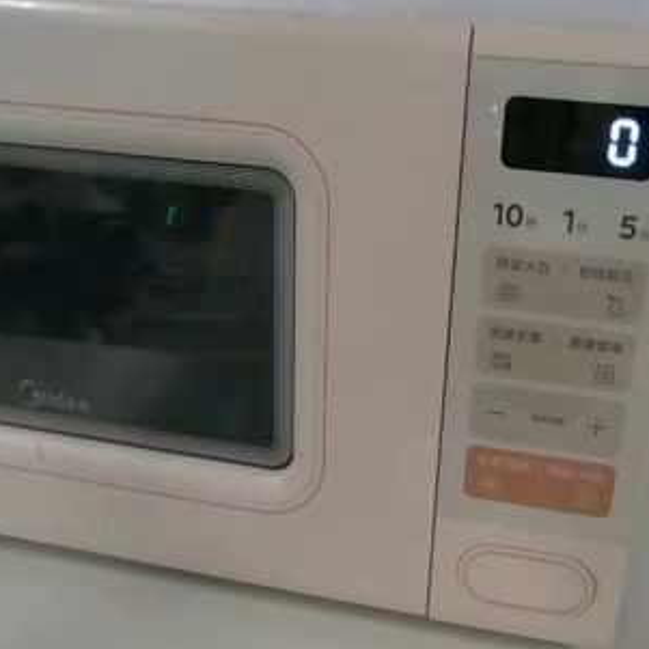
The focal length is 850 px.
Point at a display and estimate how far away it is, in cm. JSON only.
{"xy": [587, 139], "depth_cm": 28.7}
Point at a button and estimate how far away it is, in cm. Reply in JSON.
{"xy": [512, 576], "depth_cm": 35.5}
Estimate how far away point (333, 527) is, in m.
0.366
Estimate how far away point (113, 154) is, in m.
0.327
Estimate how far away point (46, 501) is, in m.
0.393
